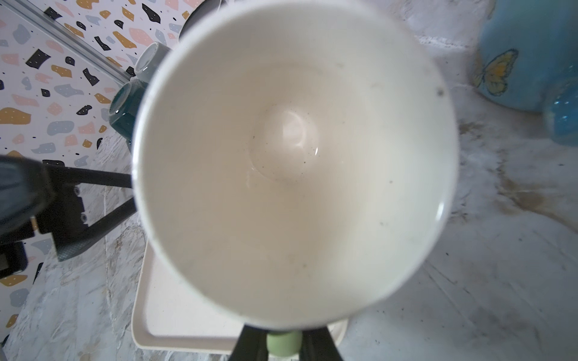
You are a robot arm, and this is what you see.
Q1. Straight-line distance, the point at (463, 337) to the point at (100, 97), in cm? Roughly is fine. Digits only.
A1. 94

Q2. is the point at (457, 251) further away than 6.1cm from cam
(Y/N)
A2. Y.

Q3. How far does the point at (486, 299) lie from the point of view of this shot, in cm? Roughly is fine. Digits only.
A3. 12

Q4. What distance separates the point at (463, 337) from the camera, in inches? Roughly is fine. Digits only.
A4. 5

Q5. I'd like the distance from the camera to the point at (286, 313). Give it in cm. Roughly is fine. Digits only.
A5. 6

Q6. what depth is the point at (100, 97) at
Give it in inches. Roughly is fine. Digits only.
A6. 25

